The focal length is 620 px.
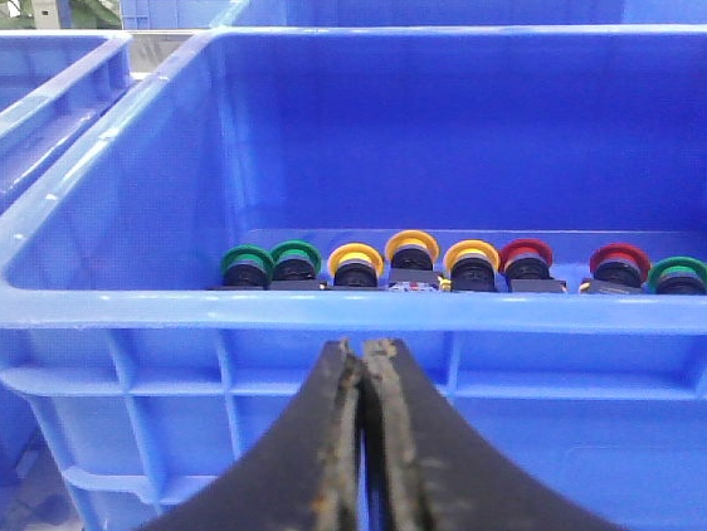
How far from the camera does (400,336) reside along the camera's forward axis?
171 millimetres

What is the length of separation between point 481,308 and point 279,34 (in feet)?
1.045

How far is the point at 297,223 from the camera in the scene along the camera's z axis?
0.504 metres

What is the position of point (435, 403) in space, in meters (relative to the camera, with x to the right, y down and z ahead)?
(0.012, 0.020, 0.092)

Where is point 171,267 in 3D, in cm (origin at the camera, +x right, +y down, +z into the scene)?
(-9.9, 0.1, 33.7)

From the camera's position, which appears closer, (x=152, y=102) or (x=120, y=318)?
(x=120, y=318)

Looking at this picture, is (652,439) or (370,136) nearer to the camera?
(652,439)

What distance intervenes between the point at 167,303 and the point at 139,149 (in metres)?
0.150

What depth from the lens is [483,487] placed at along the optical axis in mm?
68

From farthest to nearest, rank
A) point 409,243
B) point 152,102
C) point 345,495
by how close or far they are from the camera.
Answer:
point 409,243, point 152,102, point 345,495

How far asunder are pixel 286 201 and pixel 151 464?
12.42 inches

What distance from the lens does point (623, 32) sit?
0.417 metres

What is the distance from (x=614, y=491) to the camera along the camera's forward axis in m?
0.209

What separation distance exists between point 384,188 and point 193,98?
169mm

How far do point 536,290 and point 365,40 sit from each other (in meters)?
0.204

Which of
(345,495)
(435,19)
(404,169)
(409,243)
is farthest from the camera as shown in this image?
(435,19)

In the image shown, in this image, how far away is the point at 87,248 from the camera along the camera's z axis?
0.789 feet

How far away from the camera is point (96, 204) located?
24.8 cm

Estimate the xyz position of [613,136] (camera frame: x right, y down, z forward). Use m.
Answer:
(0.193, -0.096, 0.455)

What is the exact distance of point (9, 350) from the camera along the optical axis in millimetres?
180

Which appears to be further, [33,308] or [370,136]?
[370,136]

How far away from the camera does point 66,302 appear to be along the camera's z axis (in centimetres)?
17.0

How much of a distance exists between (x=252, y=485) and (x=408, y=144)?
0.413 meters
